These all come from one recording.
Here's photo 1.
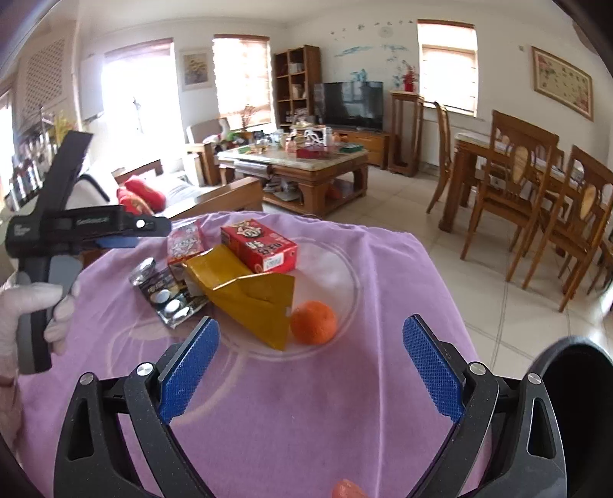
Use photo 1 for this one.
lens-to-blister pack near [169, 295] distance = 23 cm
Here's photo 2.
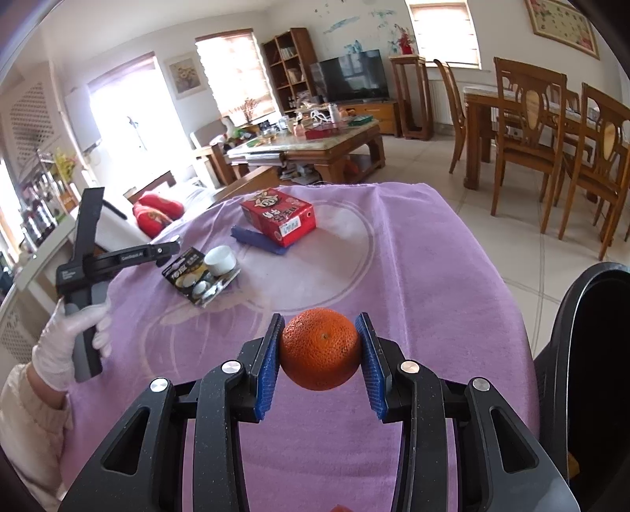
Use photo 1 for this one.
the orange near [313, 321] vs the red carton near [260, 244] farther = the red carton
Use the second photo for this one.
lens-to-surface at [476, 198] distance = 143 cm
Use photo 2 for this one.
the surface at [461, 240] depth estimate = 20 cm
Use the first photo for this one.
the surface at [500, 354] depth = 80 cm
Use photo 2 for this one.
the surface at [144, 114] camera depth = 217 cm
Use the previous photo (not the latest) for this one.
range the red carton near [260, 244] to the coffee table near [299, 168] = 150 cm
